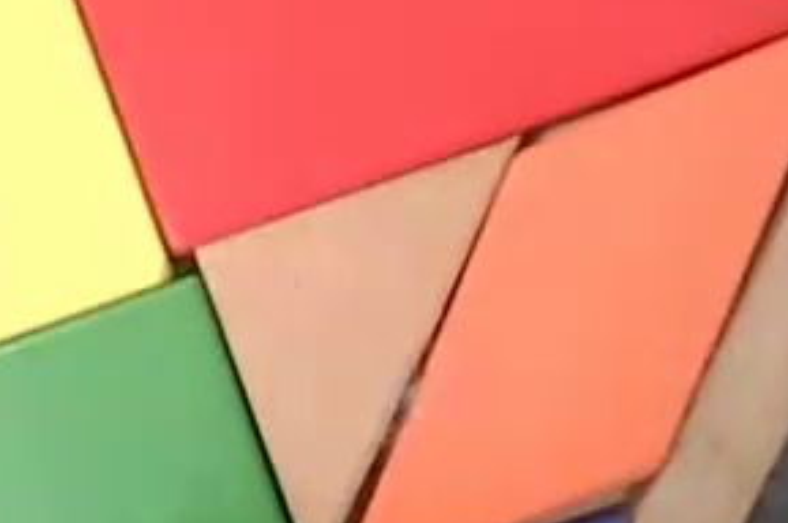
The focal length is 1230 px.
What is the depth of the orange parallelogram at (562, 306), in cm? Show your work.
Actual span ≈ 2.5 cm
Edges: (466, 264), (703, 369)
Apparent span = √((703 - 466)² + (369 - 264)²) = 259 px
Depth = focal length × actual span / apparent span = 1230 × 2.5 / 259 = 11.9 cm
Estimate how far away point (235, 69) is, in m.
0.125
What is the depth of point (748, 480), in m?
0.123
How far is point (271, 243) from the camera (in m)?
0.125
